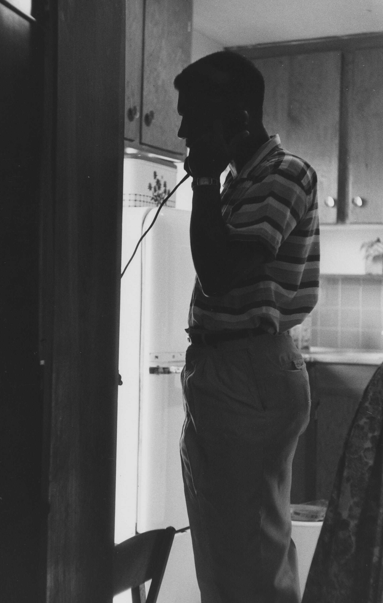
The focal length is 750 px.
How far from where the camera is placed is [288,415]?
1246 millimetres

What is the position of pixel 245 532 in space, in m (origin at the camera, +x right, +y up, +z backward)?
(0.09, -0.38, -1.22)

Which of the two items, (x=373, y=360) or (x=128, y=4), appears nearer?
(x=128, y=4)

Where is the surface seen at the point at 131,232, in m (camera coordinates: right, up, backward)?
(-0.17, 0.20, -2.17)

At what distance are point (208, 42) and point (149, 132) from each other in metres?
1.30

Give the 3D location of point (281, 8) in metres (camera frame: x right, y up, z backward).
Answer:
(0.38, 1.23, -3.14)

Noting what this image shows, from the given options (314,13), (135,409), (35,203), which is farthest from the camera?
(314,13)

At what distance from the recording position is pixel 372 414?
100cm

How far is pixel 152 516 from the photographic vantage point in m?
2.14

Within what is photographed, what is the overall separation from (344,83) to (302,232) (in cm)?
242

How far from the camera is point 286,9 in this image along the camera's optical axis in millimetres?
3145

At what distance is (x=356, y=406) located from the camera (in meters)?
3.22

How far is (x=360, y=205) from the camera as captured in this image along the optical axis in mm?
3454

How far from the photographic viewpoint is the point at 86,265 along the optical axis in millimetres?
887

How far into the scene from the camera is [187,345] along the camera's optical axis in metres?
2.25

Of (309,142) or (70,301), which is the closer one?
(70,301)

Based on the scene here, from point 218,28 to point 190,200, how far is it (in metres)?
0.81

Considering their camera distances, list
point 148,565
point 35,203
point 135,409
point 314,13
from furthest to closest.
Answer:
point 314,13
point 135,409
point 148,565
point 35,203

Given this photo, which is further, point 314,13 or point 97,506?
point 314,13

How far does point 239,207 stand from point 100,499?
0.53m

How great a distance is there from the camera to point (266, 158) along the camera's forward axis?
49.9 inches

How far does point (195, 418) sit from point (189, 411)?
0.08ft

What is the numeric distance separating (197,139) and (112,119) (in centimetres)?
31
